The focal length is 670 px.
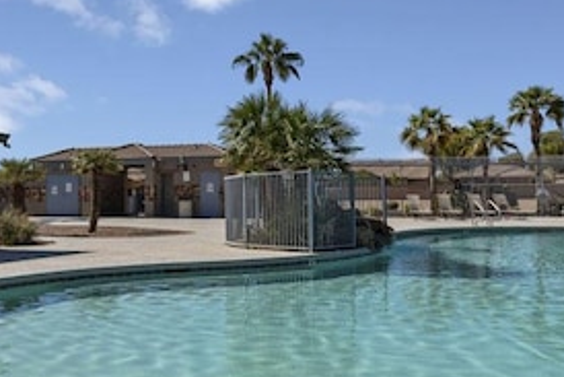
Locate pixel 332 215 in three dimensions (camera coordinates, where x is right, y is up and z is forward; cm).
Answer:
(113, -65, 1562)

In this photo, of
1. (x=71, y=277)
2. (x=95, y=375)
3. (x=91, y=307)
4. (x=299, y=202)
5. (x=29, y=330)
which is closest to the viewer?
(x=95, y=375)

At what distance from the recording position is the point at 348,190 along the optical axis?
16.0 m

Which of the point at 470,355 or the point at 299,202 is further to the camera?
the point at 299,202

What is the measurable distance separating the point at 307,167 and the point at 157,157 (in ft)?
68.8

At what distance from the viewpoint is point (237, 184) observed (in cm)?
1658

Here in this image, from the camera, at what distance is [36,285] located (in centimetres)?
1032

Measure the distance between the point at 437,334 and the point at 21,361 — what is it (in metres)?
4.47

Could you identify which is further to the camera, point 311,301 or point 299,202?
point 299,202

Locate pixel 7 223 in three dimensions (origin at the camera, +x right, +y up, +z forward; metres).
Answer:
(-6.88, -0.89, 16.28)

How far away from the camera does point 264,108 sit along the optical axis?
16962 millimetres

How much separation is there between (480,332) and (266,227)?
8475 millimetres

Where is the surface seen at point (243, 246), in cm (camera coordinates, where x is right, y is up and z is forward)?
(-96, -142, 1611)

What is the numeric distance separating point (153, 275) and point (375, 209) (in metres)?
16.2

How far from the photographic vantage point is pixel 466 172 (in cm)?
3689

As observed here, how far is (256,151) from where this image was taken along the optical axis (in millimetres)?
16624

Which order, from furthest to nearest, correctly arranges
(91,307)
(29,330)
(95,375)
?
1. (91,307)
2. (29,330)
3. (95,375)

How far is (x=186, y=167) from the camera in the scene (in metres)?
35.1

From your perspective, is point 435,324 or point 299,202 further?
point 299,202

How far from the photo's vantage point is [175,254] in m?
14.2

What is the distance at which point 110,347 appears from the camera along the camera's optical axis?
6.75 metres

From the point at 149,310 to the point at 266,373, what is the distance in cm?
340

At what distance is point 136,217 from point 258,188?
817 inches
